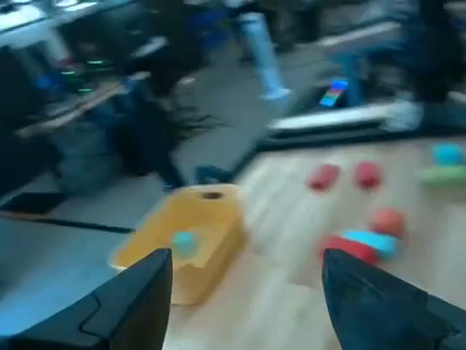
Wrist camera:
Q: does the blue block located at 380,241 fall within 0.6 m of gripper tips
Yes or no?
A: yes
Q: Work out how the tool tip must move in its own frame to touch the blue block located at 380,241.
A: right 0.189 m, down 0.140 m, forward 0.307 m
